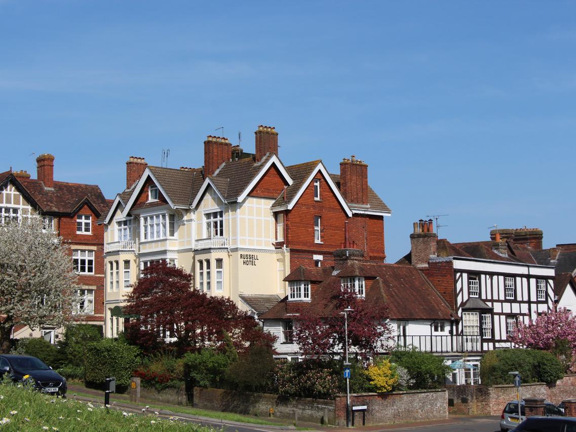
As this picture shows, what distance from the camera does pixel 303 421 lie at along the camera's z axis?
118 ft

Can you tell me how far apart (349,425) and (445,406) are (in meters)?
6.67

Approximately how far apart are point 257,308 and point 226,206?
269 inches

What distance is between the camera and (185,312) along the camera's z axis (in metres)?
42.3

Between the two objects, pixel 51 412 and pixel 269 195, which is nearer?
pixel 51 412

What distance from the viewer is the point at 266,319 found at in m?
46.9

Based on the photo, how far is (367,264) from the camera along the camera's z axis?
4845 cm

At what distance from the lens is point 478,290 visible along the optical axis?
50.8 meters

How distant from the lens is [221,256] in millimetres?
50569

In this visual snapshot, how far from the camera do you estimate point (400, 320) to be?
45035 millimetres

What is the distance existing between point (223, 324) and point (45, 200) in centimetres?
2602

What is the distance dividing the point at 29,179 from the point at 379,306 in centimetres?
3422

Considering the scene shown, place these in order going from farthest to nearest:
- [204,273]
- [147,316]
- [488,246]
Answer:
1. [488,246]
2. [204,273]
3. [147,316]

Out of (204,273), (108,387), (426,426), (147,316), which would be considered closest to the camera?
(108,387)

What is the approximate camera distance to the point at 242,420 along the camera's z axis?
111ft

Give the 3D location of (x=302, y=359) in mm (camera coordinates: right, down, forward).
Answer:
(679, 6898, 39702)

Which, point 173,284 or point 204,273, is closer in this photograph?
point 173,284

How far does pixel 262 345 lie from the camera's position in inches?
1612

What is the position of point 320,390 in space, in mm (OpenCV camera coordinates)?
(1408, 7594, 35994)

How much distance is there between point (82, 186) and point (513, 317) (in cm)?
3533

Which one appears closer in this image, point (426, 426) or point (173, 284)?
point (426, 426)

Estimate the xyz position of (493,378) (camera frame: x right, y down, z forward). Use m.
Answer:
(10.85, 8.60, 43.95)

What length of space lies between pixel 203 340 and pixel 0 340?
565 inches
